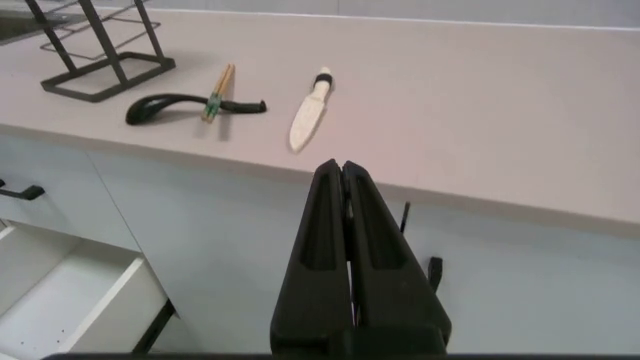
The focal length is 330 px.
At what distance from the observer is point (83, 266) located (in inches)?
27.72

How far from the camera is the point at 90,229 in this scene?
1.791 feet

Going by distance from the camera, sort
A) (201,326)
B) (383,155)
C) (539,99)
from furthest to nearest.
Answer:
1. (201,326)
2. (539,99)
3. (383,155)

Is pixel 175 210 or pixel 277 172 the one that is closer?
pixel 277 172

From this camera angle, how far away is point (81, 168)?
440mm

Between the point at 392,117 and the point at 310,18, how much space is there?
0.48 meters

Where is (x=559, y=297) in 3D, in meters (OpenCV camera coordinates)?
(0.259, 0.123, 0.343)

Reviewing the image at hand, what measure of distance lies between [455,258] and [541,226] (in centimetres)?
9.3

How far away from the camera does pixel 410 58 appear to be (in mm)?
521

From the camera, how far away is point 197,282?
56.6 cm

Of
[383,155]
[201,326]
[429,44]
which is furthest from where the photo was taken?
[201,326]

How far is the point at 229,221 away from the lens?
0.42 m

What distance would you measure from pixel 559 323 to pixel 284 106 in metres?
0.41

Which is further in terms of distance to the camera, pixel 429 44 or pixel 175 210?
pixel 429 44

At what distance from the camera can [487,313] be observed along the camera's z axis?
409 millimetres

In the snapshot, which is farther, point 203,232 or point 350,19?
point 350,19

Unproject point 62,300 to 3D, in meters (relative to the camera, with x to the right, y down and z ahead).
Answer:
(-0.514, 0.239, 0.653)

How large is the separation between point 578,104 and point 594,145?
96 mm

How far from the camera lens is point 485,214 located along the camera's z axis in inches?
11.55

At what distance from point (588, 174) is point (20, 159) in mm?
702

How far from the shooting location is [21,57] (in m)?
0.56

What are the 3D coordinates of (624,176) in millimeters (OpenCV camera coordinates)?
(282, -5, 294)

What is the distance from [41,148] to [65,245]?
0.41 metres
